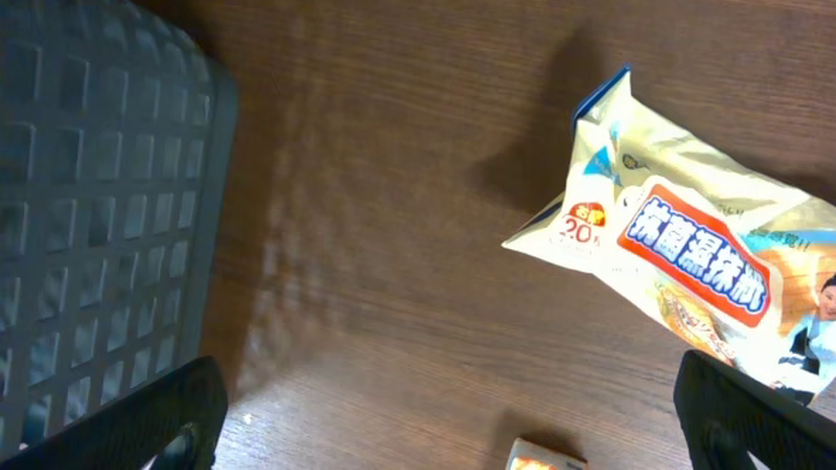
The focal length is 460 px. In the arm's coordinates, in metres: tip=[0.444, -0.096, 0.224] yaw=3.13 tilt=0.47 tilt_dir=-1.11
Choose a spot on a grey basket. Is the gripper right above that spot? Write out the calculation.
Grey basket: pixel (120, 106)
Going straight down, the gripper lands at: (526, 251)
Gap right in the picture ≈ -0.212 m
Gap up in the picture ≈ 0.084 m
Picture right, in the arm's axes = (cos(yaw), sin(yaw)) = (cos(3.13), sin(3.13)) = (-1.000, 0.012)
Picture up, in the arm's axes = (-sin(yaw), cos(yaw)) = (-0.012, -1.000)
Move = gap right × picture right + gap up × picture up = -0.212 × (-1.000, 0.012) + 0.084 × (-0.012, -1.000) = (0.211, -0.087) m
Target = tip + move = (0.444, -0.096) + (0.211, -0.087) = (0.655, -0.183) m
Length of the move = √(0.211² + (-0.087)²) = 0.228 m
Lined up (within 0.02 m)? 0.228 ≥ 0.02, so no
